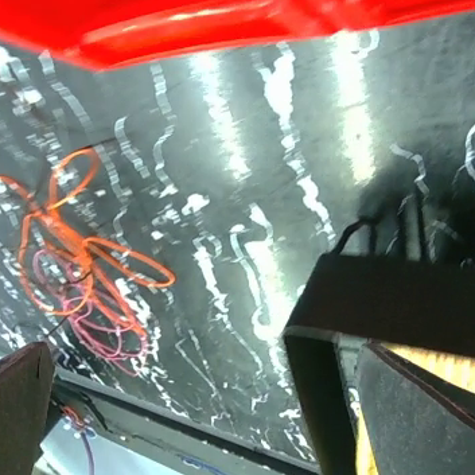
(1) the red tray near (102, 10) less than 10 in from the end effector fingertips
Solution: Yes.
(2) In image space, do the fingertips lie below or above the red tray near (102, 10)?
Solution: Below.
